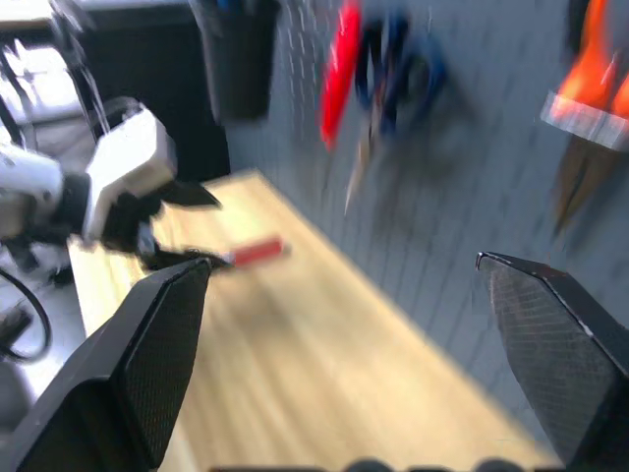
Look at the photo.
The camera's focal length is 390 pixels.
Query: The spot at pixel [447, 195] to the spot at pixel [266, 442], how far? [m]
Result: 0.25 m
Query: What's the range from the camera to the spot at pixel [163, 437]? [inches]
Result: Around 3 in.
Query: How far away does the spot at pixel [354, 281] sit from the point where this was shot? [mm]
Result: It's about 455 mm away.
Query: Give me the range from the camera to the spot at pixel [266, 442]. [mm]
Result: Depth: 325 mm.
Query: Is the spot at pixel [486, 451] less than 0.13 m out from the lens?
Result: no
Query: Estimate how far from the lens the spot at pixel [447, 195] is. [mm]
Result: Approximately 290 mm.
